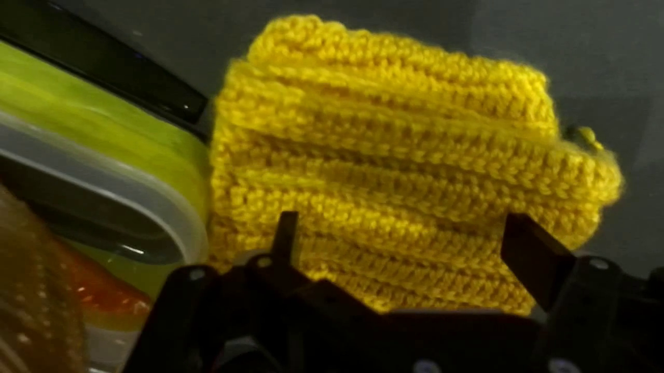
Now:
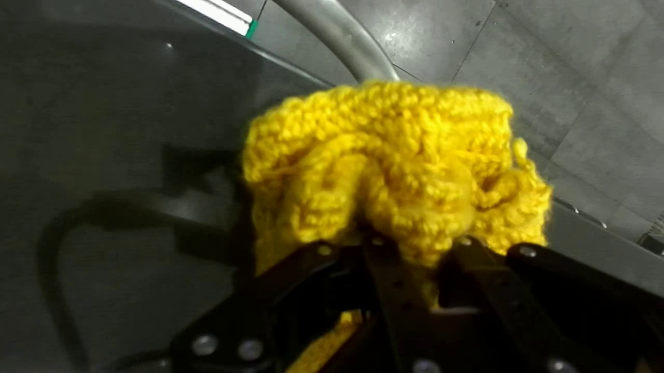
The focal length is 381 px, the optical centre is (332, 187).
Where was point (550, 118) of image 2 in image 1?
out of view
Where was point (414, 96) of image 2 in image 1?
moved
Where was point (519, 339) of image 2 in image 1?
on the gripper
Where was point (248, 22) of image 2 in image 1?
out of view
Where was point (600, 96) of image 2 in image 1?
out of view
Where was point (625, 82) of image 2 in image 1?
out of view
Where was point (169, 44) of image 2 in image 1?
out of view
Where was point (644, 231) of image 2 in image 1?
out of view
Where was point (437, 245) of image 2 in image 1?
moved
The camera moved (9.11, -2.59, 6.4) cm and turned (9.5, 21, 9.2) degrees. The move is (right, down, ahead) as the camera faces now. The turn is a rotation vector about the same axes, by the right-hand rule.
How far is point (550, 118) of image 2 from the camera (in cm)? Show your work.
Match in image 1: out of view, so can't triangulate
Depth ≈ 128.8 cm
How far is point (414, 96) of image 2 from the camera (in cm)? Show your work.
Match in image 1: it moved, so can't triangulate
Depth ≈ 13.3 cm
